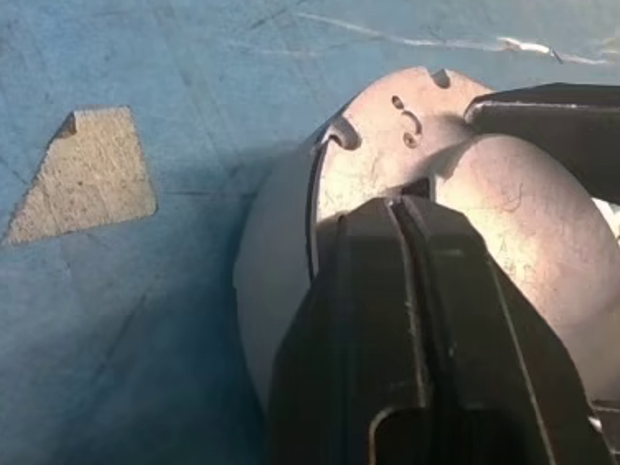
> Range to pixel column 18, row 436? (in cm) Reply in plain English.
10 cm or so.
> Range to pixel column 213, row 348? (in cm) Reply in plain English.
12 cm or so.
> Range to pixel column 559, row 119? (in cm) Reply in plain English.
13 cm or so.
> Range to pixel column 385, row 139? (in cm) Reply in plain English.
12 cm or so.
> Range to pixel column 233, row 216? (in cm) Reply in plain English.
14 cm or so.
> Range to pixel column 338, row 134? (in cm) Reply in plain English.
12 cm or so.
